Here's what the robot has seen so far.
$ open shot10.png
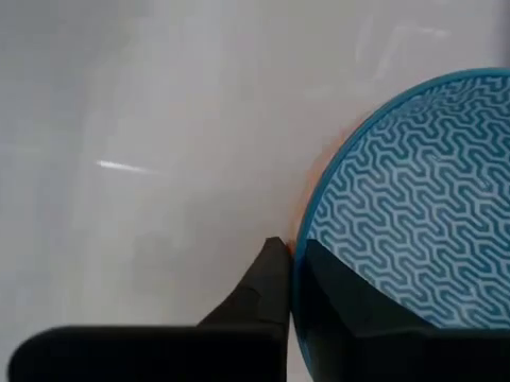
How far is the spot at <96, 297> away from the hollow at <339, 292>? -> Straight line: 15.5 centimeters.
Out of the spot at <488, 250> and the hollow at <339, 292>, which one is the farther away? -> The spot at <488, 250> lies farther out.
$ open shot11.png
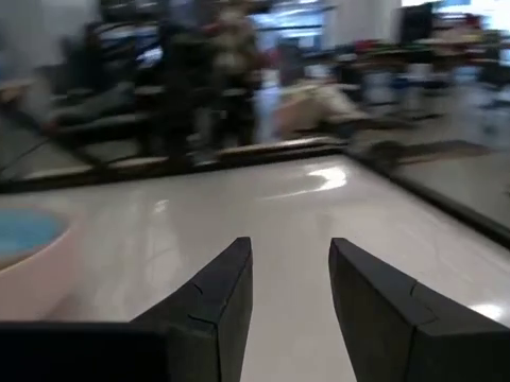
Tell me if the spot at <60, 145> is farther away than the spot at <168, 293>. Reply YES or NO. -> YES
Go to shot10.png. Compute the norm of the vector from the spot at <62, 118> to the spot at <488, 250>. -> Roughly 21.7 centimeters in a straight line.
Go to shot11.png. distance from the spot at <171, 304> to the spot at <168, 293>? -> roughly 31.9 centimeters
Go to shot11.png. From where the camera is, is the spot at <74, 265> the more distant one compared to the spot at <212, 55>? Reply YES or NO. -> NO
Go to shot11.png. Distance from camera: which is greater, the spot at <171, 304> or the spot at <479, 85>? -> The spot at <479, 85>, by depth.
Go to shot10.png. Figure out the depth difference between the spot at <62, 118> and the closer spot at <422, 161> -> Something like 5.8 centimeters.
